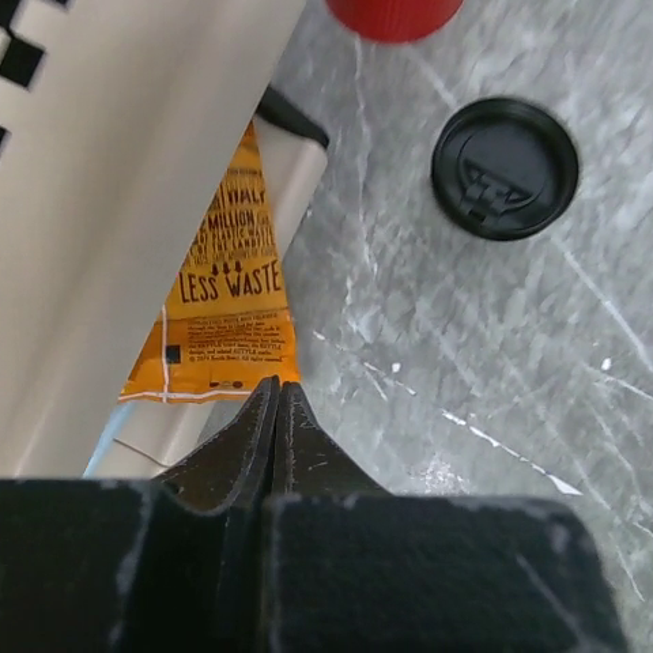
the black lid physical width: 9 centimeters
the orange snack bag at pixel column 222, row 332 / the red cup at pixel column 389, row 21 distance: 23 centimeters
